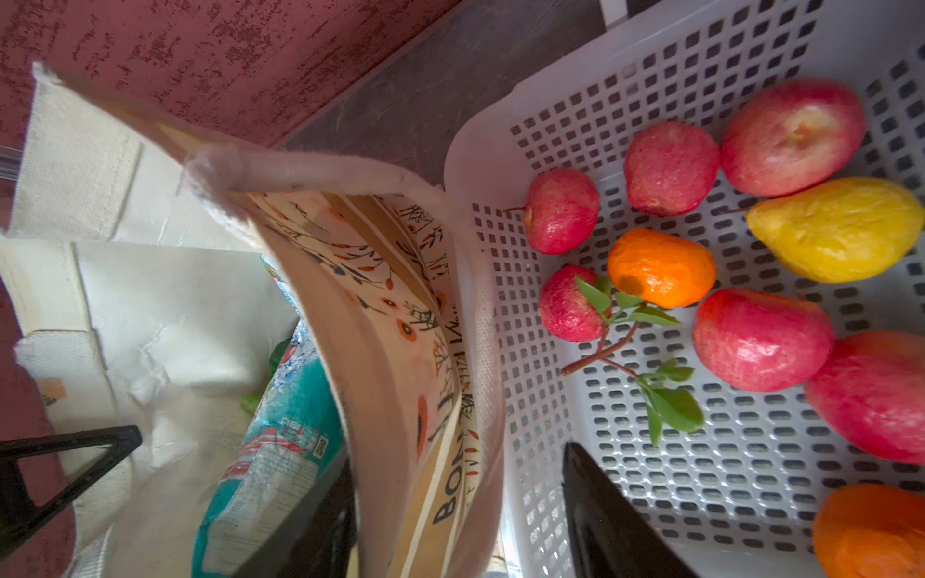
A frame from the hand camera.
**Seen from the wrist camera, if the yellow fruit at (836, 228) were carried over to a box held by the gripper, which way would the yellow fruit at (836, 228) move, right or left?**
left

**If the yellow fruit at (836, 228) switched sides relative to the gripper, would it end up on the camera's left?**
yes

